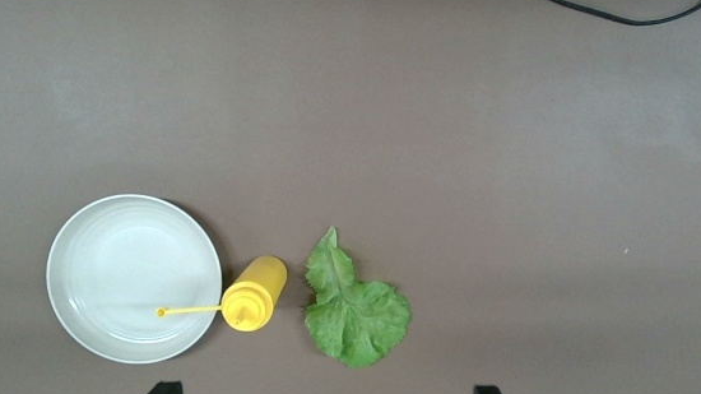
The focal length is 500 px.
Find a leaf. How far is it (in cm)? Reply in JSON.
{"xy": [357, 320], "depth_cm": 59.1}
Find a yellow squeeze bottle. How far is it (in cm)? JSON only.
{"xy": [250, 299], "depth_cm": 44.5}
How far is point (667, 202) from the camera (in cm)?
60.4
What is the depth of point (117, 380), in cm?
60.0
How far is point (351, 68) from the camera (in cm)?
57.3
